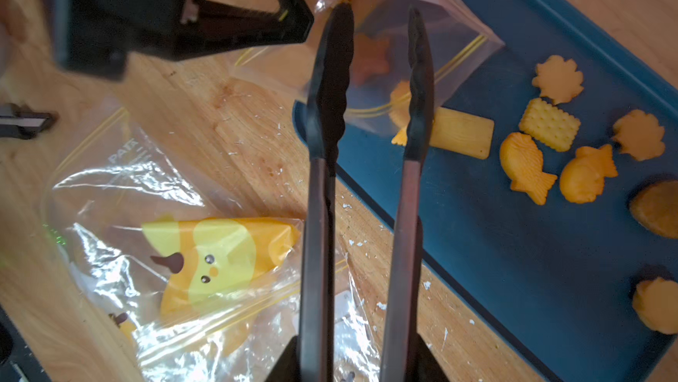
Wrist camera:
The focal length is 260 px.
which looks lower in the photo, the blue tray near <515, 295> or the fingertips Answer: The fingertips.
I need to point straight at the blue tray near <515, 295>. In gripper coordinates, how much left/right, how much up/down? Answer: Right by 5.7 in and down by 3.6 in.
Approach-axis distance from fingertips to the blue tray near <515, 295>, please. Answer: ~4.5 in.
